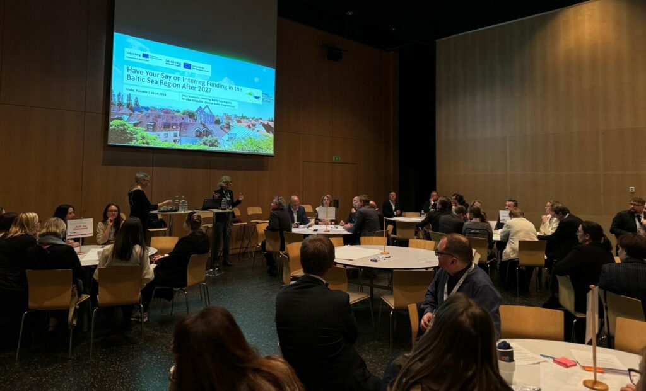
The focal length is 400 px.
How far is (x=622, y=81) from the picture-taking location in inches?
338

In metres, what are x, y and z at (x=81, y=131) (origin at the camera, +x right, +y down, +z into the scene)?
(-4.29, -1.13, 7.03)

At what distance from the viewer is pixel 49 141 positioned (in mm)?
6750

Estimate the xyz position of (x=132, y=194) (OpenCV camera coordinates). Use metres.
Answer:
(-2.97, -0.02, 6.14)

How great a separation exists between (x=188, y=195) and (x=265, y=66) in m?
3.43

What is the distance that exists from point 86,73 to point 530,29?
9862 mm

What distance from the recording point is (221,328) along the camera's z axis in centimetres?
117

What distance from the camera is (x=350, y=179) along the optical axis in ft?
37.6

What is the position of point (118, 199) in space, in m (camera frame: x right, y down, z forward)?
(-3.81, 0.07, 7.35)

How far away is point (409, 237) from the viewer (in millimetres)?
8281

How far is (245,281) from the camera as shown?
6.61 m

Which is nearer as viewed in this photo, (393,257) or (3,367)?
(3,367)

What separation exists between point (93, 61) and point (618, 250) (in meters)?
8.21

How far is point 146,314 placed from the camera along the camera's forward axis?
477 centimetres

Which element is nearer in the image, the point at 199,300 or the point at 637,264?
the point at 637,264

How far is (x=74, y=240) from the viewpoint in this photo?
636 centimetres

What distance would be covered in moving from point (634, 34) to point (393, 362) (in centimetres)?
1023

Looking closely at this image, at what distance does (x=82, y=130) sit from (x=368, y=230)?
5.36 m

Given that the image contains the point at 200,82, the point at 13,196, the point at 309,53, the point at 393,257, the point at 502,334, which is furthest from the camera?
the point at 309,53

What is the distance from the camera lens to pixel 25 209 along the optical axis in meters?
6.55

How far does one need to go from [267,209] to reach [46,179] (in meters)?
4.43

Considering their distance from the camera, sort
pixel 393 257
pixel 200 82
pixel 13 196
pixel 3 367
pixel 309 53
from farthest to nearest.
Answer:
1. pixel 309 53
2. pixel 200 82
3. pixel 13 196
4. pixel 393 257
5. pixel 3 367
